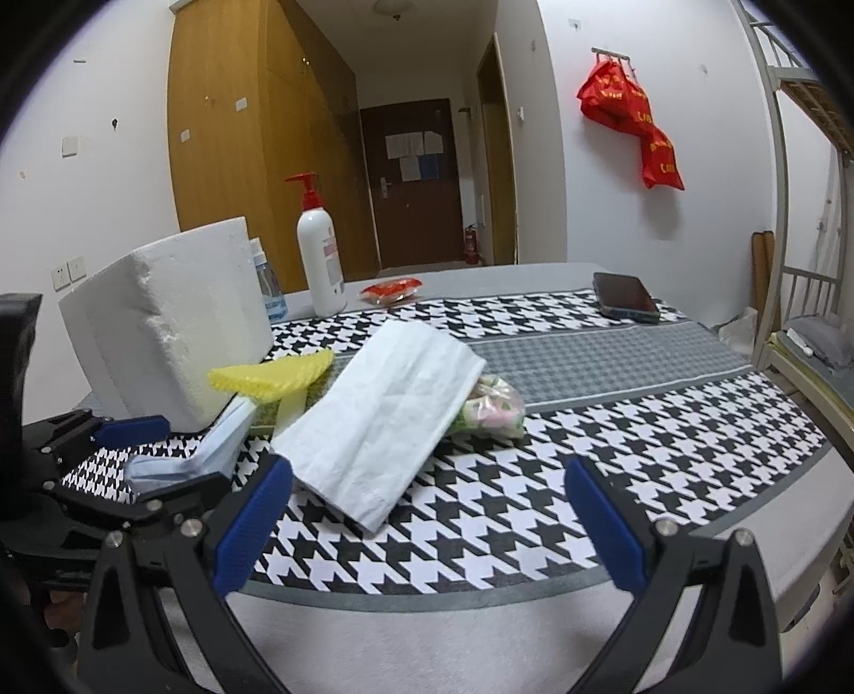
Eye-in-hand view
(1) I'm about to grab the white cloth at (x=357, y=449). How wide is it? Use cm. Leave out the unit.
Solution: 6.6
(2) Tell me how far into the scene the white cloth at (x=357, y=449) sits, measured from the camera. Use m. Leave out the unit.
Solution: 0.151
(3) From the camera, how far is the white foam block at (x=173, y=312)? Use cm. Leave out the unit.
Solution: 19.5
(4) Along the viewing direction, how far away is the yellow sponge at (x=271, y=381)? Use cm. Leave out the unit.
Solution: 22.2
